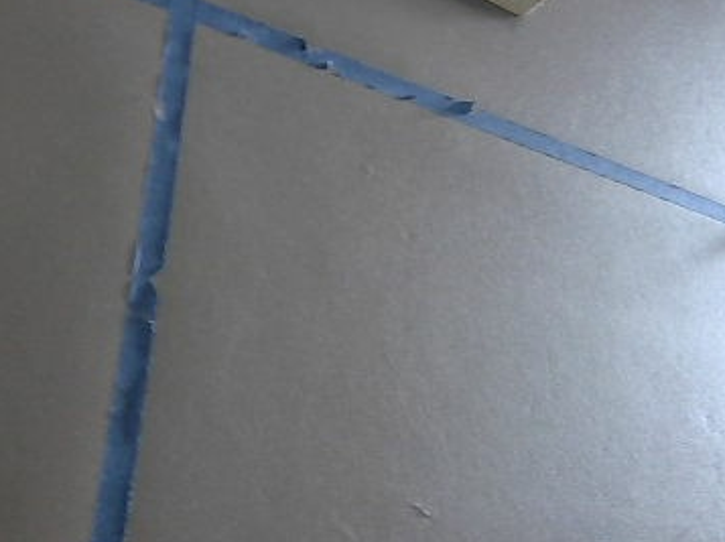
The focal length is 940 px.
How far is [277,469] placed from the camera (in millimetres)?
299

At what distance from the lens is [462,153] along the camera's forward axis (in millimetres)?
389

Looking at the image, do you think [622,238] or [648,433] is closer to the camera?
[648,433]

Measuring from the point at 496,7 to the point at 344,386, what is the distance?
20.6 centimetres

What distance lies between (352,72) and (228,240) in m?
0.096

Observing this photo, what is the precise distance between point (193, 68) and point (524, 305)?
0.161 meters

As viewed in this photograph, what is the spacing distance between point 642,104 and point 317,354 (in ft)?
0.811

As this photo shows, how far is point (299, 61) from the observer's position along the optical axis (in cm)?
35.5

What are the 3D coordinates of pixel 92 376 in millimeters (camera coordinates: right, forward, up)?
(-78, 275, -30)

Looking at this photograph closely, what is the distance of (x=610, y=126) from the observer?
17.82 inches

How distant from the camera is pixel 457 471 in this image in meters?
0.338

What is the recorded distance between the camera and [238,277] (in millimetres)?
312

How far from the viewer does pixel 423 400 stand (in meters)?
0.339

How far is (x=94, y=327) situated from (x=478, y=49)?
0.722ft

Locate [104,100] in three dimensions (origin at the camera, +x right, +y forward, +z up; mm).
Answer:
(-83, 304, 55)

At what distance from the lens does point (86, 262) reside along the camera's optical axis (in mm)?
284

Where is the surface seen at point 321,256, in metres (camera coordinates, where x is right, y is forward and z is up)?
(-0.014, 0.333, 0.005)

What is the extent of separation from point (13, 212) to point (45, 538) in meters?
0.093

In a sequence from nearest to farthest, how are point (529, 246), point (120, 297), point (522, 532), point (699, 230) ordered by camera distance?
point (120, 297) → point (522, 532) → point (529, 246) → point (699, 230)

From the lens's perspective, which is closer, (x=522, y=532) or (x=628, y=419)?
(x=522, y=532)

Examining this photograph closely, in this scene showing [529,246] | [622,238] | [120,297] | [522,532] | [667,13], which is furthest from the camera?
[667,13]

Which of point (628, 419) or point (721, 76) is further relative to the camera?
point (721, 76)

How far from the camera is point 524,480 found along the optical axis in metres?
0.355
